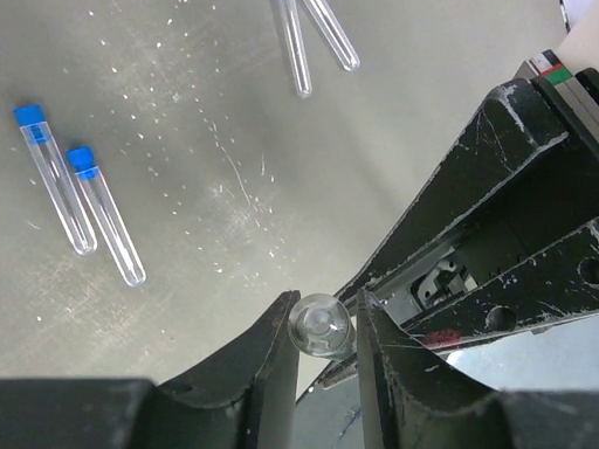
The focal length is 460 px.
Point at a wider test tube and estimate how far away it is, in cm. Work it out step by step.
Pixel: (31, 117)
Edge pixels: (25, 107), (89, 252)
Size in the image = √((89 - 25)² + (252 - 107)²) = 158 px
Actual size ≈ 8.5 cm
Distance = focal length · actual size / size in the image = 460 · 8.5 / 158 = 24.7 cm
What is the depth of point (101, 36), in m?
0.254
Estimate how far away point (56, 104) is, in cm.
24.8
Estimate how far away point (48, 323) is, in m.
0.265
